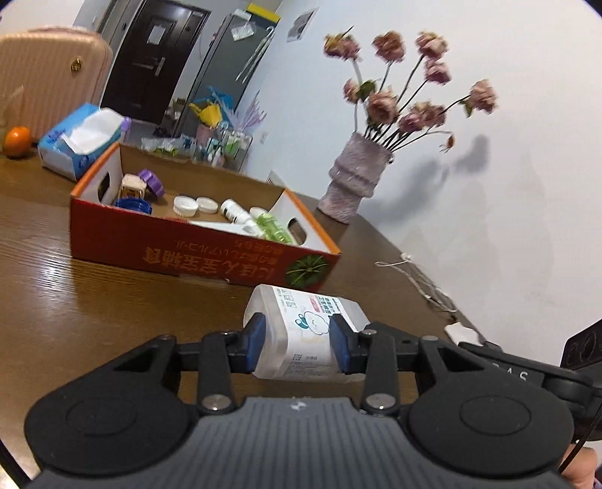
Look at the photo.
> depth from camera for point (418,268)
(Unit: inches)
29.7 inches
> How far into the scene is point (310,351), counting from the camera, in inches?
5.4 inches
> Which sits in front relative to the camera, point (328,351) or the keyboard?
There isn't a keyboard in this view.
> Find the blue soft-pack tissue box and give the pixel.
(81,141)
